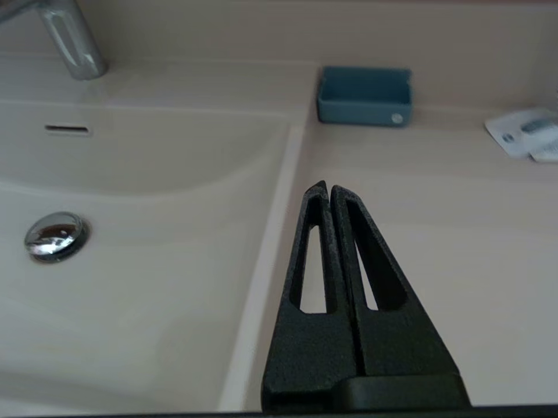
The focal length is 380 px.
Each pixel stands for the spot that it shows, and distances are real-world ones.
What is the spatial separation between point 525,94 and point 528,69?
3.5 cm

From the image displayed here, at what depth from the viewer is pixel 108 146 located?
1.599 ft

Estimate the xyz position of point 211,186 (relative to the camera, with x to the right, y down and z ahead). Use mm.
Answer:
(-83, -28, 477)

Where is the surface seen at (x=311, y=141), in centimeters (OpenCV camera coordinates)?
(3.9, -8.1, 44.9)

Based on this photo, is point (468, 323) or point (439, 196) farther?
point (439, 196)

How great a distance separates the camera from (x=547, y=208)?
0.37 metres

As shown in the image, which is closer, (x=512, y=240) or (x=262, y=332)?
(x=262, y=332)

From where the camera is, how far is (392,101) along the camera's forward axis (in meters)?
0.48

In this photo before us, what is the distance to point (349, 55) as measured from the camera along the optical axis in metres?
0.46

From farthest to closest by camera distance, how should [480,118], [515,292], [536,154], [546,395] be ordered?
[480,118]
[536,154]
[515,292]
[546,395]

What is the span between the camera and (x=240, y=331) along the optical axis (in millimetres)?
263

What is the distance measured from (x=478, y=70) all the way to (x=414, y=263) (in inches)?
10.46

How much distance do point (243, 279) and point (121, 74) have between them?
331 mm

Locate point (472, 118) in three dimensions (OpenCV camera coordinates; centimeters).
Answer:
(25.5, -12.0, 47.3)

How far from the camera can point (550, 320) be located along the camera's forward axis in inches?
11.70

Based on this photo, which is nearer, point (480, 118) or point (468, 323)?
point (468, 323)

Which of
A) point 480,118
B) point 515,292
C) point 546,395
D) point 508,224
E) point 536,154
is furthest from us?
point 480,118

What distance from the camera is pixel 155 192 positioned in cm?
50.1

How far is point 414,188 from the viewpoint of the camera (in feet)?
1.34

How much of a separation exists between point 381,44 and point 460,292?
0.30 meters

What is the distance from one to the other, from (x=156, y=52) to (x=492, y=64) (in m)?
0.43

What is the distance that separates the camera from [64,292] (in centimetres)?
42.0

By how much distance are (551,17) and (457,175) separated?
0.20m
